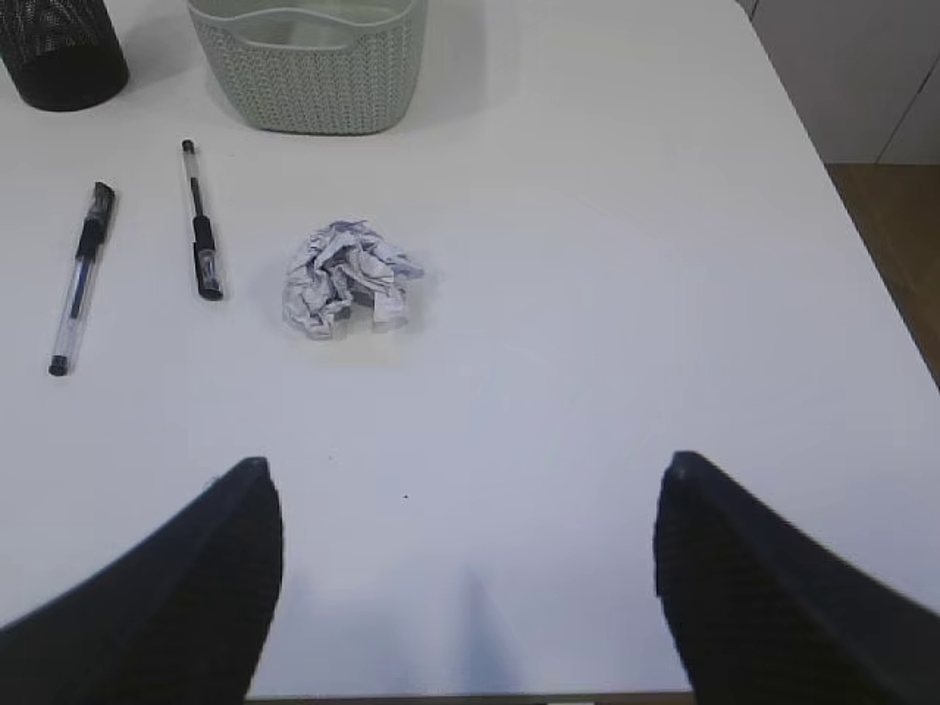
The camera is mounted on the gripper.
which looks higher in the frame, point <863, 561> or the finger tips The finger tips
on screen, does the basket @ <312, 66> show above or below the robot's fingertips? Above
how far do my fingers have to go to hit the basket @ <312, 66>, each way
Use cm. Left: 9.1 centimeters / up: 3.1 centimeters / forward: 39.5 centimeters
